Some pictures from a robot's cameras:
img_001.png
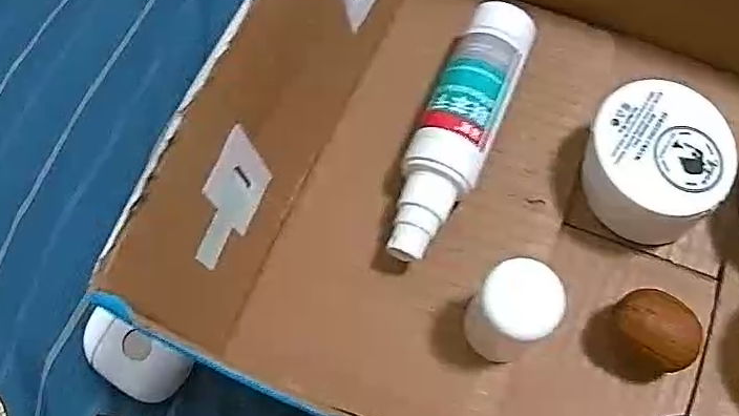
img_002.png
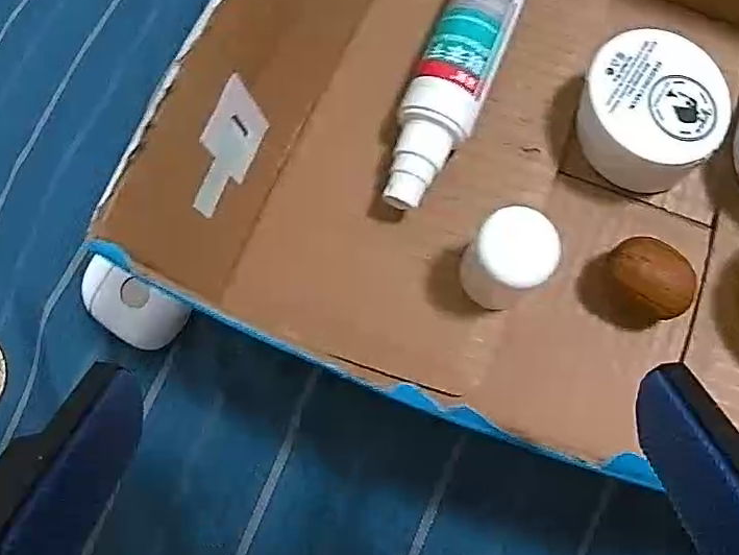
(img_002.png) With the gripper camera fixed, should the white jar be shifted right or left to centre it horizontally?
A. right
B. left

B

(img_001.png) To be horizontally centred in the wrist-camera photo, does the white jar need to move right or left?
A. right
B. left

B

